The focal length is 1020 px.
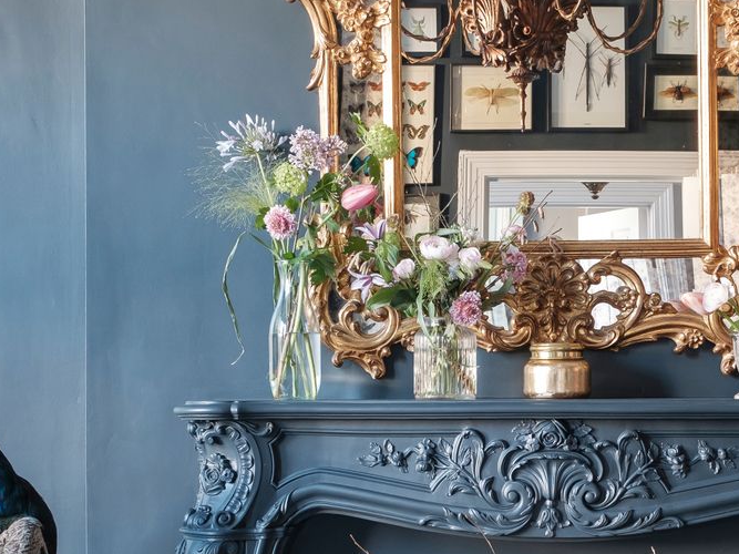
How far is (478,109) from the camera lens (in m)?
2.50

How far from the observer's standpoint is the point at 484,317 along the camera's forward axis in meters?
2.45

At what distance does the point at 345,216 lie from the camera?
2396mm

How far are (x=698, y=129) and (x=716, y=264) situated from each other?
34 cm

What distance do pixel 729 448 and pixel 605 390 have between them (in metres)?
0.40

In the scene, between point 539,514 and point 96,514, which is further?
point 96,514

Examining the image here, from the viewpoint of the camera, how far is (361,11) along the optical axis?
2.56 metres

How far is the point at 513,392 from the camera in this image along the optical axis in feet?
8.06

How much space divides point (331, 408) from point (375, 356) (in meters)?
0.30

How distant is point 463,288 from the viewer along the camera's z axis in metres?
2.32

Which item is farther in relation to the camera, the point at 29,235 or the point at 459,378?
the point at 29,235

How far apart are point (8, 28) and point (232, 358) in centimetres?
114

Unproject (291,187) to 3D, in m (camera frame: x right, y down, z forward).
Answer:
(-0.17, -0.20, 2.34)

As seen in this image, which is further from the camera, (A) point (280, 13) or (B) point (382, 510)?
(A) point (280, 13)

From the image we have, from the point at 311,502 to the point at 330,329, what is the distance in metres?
0.44

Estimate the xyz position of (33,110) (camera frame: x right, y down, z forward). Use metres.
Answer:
(-0.89, -0.44, 2.90)

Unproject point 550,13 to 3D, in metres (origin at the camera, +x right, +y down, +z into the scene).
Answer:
(0.44, -0.64, 2.48)

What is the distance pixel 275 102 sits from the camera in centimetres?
259

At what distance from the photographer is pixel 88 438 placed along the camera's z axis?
101 inches

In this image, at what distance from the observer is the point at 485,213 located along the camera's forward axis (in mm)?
2473

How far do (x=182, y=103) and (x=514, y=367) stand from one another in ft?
3.41
